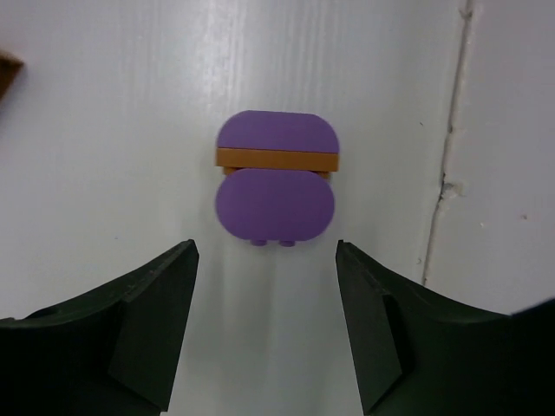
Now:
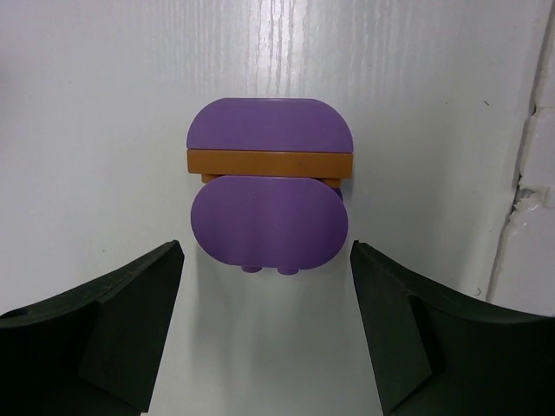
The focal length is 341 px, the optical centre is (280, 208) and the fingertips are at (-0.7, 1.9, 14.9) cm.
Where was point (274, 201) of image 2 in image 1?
[281, 188]
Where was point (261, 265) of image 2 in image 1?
[266, 238]
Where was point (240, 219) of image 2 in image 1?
[255, 202]
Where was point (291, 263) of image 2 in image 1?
[291, 236]
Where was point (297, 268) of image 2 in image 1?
[293, 240]
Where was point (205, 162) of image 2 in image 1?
[232, 158]
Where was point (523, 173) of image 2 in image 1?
[446, 173]
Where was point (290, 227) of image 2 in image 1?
[292, 208]
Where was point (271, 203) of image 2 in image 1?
[279, 189]
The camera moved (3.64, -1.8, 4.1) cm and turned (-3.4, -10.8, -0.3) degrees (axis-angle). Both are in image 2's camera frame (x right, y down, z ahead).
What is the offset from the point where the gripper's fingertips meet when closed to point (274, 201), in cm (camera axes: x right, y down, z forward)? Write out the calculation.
Match in image 1: (281, 188)
Lens distortion: small
With the camera's turn undone = (281, 188) rotated by (3.4, 10.8, 0.3) degrees = (346, 167)
Disparity in x = 346 - 274 = 72 px
Pixels from centre = 346 - 280 = 66 px
Depth = (focal length · move right - pixels from centre · move ahead) / disparity = (341 · 3.64 - 66 · 4.1) / 72 = (1241.24 - 270.6) / 72 = 970.64 / 72 = 13.5 cm
Right of the camera = (x - centre x) · depth / focal length = (274 - 280) · 13.5 / 341 = -0.2 cm
Down from the camera = (y - centre y) · depth / focal length = (201 - 208) · 13.5 / 341 = -0.3 cm
Offset = (right, down, depth) - fingertips = (-0.2, -0.3, 13.5) - (-0.7, 1.9, 14.9) = (0.5, -2.2, -1.4) cm
Between the fingers? no
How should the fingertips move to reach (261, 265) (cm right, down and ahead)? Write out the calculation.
Match in image 1: (266, 238)
Lens distortion: small
With the camera's turn undone = (266, 238) rotated by (3.4, 10.8, 0.3) degrees = (331, 218)
Disparity in x = 331 - 261 = 70 px
Pixels from centre = 331 - 280 = 51 px
Depth = (focal length · move right - pixels from centre · move ahead) / disparity = (341 · 3.64 - 51 · 4.1) / 70 = (1241.24 - 209.1) / 70 = 1032.14 / 70 = 14.7 cm
Right of the camera = (x - centre x) · depth / focal length = (261 - 280) · 14.7 / 341 = -0.8 cm
Down from the camera = (y - centre y) · depth / focal length = (265 - 208) · 14.7 / 341 = 2.5 cm
Offset = (right, down, depth) - fingertips = (-0.8, 2.5, 14.7) - (-0.7, 1.9, 14.9) = (-0.1, 0.6, -0.2) cm
Between the fingers? yes
